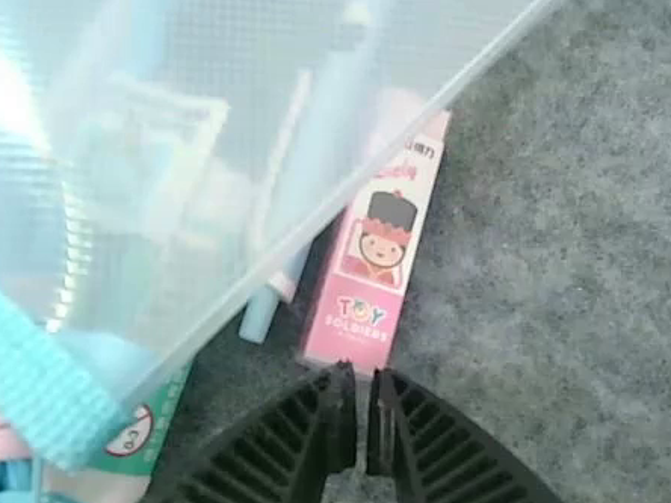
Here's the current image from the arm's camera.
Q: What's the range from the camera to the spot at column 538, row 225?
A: About 150 mm.
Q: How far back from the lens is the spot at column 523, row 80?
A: About 157 mm.
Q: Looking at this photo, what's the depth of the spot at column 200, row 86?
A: About 147 mm.
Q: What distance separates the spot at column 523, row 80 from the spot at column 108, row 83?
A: About 91 mm.
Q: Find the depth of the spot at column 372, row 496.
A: About 136 mm.
